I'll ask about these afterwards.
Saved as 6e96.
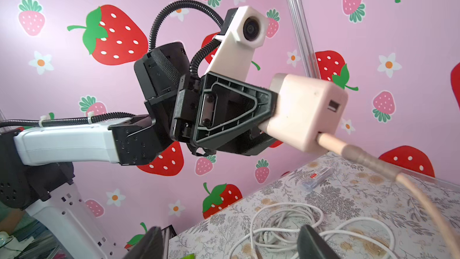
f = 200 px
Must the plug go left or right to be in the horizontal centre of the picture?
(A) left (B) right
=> A
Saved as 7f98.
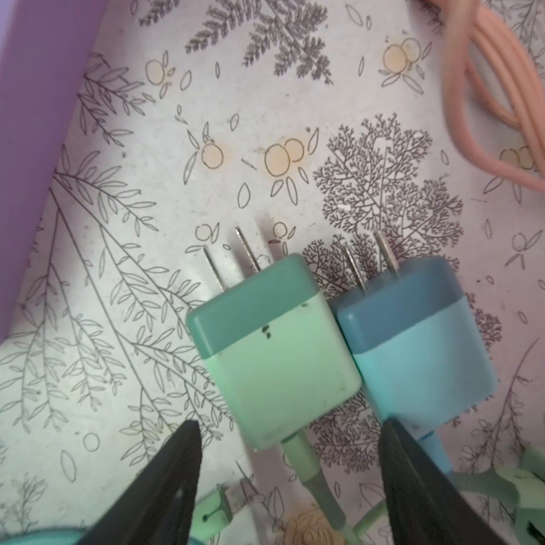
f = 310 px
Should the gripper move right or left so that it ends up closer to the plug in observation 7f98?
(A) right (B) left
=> A
